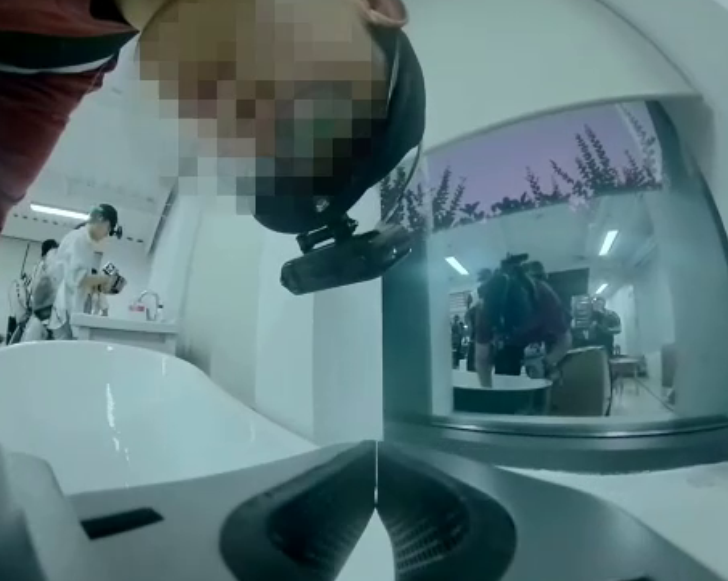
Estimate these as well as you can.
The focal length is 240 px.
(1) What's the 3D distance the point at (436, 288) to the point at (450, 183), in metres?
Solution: 0.296
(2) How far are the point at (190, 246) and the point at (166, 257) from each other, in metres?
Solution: 0.207
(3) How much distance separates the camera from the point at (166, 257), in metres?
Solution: 1.623
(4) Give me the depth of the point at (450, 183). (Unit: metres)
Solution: 0.605
